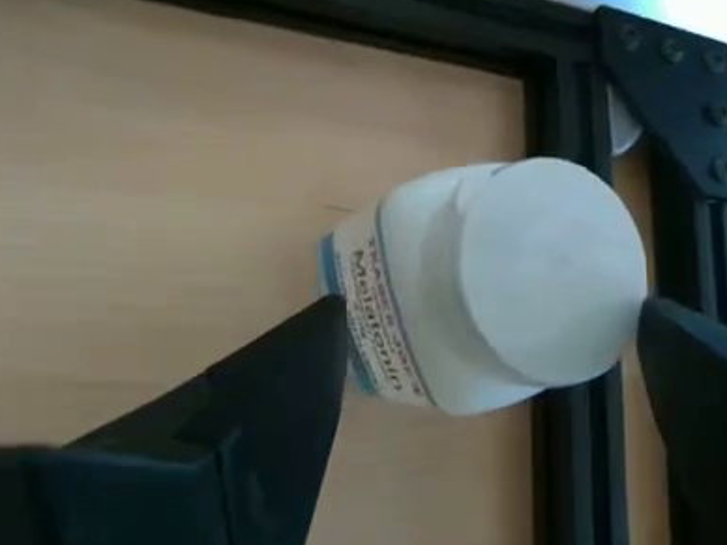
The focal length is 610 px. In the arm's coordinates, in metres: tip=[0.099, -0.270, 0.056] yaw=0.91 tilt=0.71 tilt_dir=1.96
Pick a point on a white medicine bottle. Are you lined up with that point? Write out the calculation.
White medicine bottle: pixel (482, 309)
Where the gripper would land if lowered straight down: (497, 338)
Error right in the image ≈ -0.007 m
Error up in the image ≈ 0.004 m
Image right, in the arm's axes = (cos(yaw), sin(yaw)) = (cos(0.91), sin(0.91)) = (0.614, 0.790)
Image up, in the arm's axes = (-sin(yaw), cos(yaw)) = (-0.790, 0.614)
Move = error right × image right + error up × image up = -0.007 × (0.614, 0.790) + 0.004 × (-0.790, 0.614) = (-0.007, -0.003) m
Target = tip + move = (0.099, -0.270) + (-0.007, -0.003) = (0.092, -0.273) m
Distance to move = √((-0.007)² + (-0.003)²) = 0.008 m
Lined up (within 0.02 m)? 0.008 < 0.02, so yes
